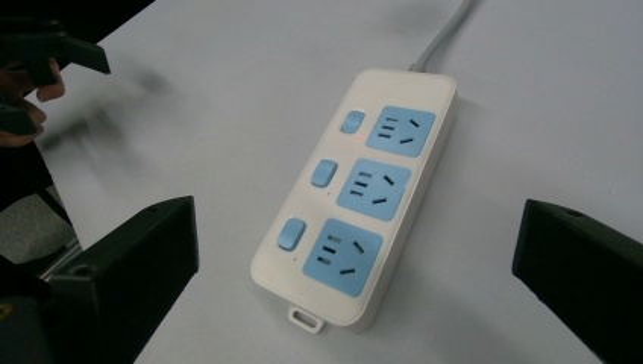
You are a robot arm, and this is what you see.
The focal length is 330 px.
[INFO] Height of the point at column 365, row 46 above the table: 0 millimeters
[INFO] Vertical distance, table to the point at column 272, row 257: 29 millimeters
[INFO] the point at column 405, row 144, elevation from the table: 29 millimeters
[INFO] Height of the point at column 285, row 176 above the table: 0 millimeters
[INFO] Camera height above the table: 191 millimeters
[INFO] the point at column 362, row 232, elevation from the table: 29 millimeters
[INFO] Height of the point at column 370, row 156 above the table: 29 millimeters
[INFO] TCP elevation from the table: 94 millimeters
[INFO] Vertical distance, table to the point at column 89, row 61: 66 millimeters
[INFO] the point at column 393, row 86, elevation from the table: 29 millimeters
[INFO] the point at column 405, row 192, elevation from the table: 29 millimeters
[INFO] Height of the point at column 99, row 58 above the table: 65 millimeters
